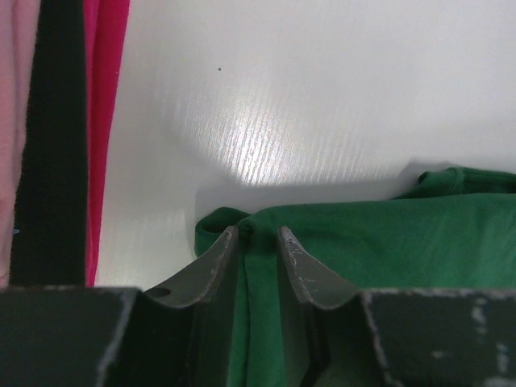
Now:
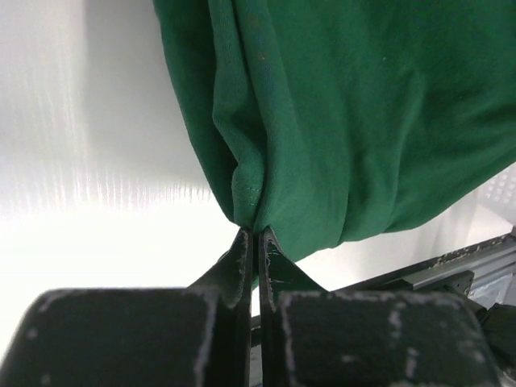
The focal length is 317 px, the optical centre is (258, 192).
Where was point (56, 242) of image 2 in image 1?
out of view
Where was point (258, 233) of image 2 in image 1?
on the gripper
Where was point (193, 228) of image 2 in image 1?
out of view
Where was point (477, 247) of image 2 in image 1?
out of view
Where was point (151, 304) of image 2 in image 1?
on the gripper
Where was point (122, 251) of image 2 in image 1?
out of view
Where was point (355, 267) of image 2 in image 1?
out of view
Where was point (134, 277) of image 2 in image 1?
out of view
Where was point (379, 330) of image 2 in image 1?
on the gripper
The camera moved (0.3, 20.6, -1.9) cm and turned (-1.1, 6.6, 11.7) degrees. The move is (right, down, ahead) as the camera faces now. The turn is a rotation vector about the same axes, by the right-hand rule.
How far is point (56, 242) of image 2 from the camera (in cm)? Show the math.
Match in image 1: out of view, so can't triangulate
Depth by eye ≈ 19.5 cm
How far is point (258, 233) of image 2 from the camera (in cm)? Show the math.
Match in image 1: it moves with the camera, so can't triangulate
Depth by eye ≈ 13.4 cm
